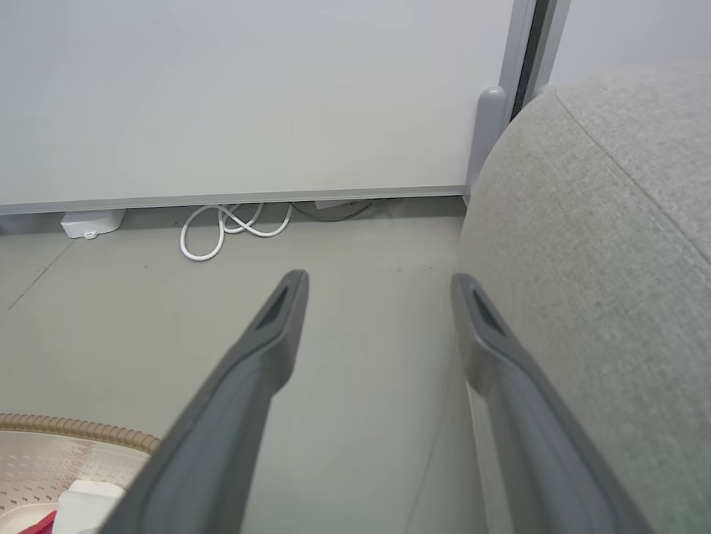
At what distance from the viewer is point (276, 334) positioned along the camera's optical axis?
0.08 metres

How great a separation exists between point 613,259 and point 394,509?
0.33 meters

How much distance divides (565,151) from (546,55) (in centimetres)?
38.3

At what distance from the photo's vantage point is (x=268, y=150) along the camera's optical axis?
22.65 inches

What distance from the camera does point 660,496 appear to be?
0.10 meters

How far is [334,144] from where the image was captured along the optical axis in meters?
0.57

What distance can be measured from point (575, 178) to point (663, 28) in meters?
0.48

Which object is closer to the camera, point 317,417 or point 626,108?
point 626,108

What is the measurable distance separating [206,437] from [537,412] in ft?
0.19

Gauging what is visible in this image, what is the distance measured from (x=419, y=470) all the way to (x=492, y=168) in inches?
12.18

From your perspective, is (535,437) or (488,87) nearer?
(535,437)

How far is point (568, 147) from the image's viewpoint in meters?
0.19

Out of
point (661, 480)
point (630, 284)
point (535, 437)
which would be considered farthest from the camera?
point (630, 284)

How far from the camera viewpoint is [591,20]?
434 mm

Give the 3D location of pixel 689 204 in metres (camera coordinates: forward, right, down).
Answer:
(0.125, 0.128, -0.024)

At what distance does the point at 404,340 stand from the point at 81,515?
1.204 ft

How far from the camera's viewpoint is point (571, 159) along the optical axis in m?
0.19

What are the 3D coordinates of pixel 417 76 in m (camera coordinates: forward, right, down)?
(0.493, 0.086, -0.265)

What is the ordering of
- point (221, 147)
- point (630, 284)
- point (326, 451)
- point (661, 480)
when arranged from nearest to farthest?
1. point (661, 480)
2. point (630, 284)
3. point (326, 451)
4. point (221, 147)

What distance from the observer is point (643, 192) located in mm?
142

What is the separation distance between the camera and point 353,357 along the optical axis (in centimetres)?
47.9

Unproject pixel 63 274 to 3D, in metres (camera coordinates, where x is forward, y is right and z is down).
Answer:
(0.631, -0.490, 0.013)

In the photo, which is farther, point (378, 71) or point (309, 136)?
point (309, 136)
